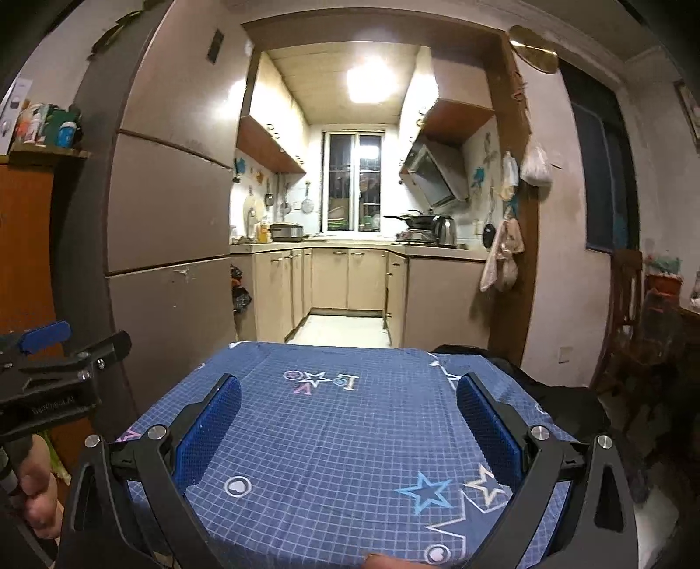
**Which is nearer to us in this shot, the blue checked cloth at (333, 438) or the lit kitchen at (350, 245)?**
blue checked cloth

**Please compute the straight-line distance between the spot at (288, 255) and the lit kitchen at (350, 245). (in cm) Digits only.**
96.0

**Please tell me the depth of the spot at (469, 101) as seen from the camera. (in cm) Digits only.**
112.0

